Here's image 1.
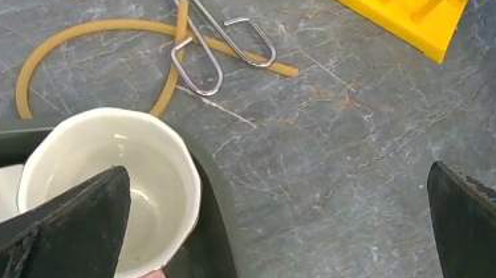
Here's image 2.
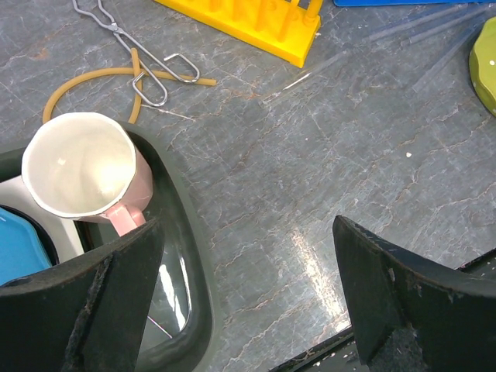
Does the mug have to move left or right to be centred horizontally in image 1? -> right
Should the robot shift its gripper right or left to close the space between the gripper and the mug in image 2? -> left
